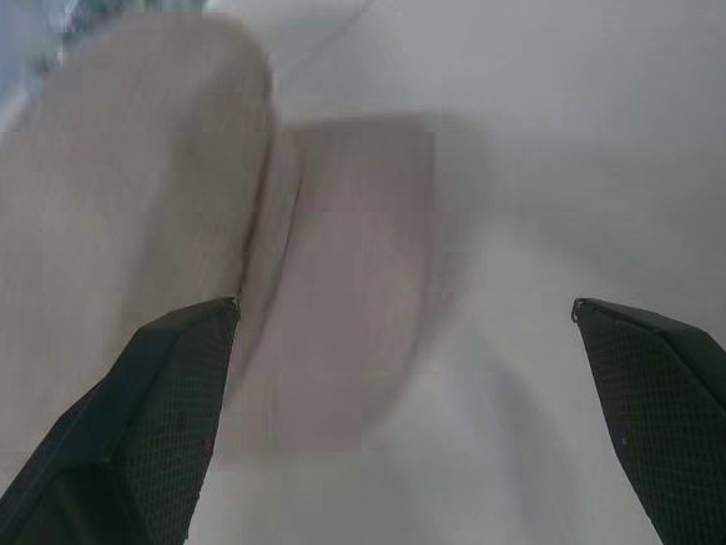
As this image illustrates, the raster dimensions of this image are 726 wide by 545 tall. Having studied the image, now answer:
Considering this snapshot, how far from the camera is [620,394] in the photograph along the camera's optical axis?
86mm

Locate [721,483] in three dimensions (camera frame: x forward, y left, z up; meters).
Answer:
(0.062, -0.045, -0.027)

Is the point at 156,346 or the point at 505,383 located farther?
the point at 505,383

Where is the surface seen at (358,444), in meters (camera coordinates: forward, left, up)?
(0.187, 0.002, -0.066)

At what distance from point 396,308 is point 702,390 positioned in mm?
141

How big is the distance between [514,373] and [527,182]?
3.05 inches

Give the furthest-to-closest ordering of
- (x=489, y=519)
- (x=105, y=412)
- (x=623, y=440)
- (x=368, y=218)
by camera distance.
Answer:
1. (x=368, y=218)
2. (x=489, y=519)
3. (x=623, y=440)
4. (x=105, y=412)

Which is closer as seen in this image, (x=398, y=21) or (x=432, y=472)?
(x=432, y=472)

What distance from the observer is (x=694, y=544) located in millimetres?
66

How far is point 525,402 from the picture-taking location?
16.2 cm

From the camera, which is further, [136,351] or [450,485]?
[450,485]

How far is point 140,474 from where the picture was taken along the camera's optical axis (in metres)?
0.061

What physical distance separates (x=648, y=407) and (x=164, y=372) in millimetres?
74

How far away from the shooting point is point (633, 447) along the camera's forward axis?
3.23 inches

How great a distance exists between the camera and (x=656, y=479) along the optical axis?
75mm

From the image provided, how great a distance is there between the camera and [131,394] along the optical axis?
6.3 cm

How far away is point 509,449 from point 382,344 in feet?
0.207

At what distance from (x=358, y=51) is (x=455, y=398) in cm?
21.4

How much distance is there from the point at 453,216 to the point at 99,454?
0.566 feet

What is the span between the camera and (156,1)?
1.365 feet

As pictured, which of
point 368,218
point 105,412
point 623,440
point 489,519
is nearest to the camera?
point 105,412

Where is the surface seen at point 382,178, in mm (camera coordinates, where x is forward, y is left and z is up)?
(232, -9, 44)

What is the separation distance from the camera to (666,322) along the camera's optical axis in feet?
0.264
